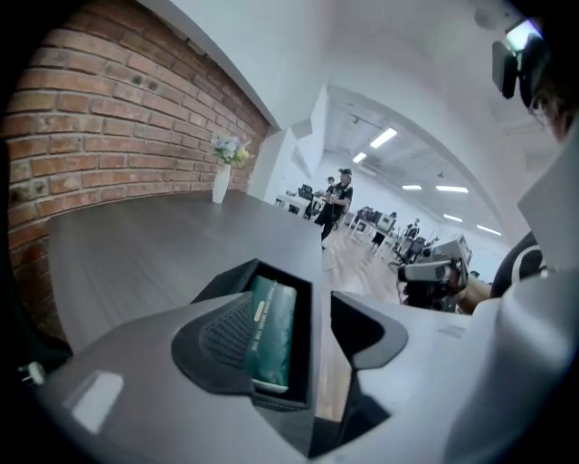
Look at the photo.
### I'd like to know the distance between the spot at pixel (397, 160) and the spot at pixel (239, 279). Use meters. Roughly is fine. Number only.
5.5

### What's the depth to the spot at pixel (356, 174)? Use meters. Roughly is fine. Number only.
4.6

### Estimate how far from the lens the spot at pixel (407, 199) is. Use meters. Roughly is fine. Number only.
4.5

### What's the depth of the spot at pixel (381, 237) in this frame? Use meters. Roughly is fine. Number only.
3.7

### Q: distance between the spot at pixel (407, 199) and the spot at pixel (389, 289)? Use meters. Roughly is fine. Number only.
4.4

